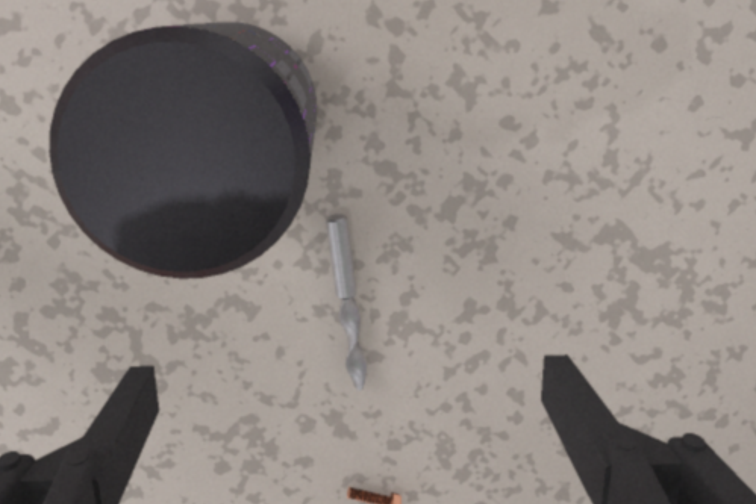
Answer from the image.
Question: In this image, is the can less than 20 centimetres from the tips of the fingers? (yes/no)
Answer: yes

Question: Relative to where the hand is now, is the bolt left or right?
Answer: right

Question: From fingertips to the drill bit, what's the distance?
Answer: about 11.8 centimetres

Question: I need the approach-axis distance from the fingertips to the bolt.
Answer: about 11.4 centimetres

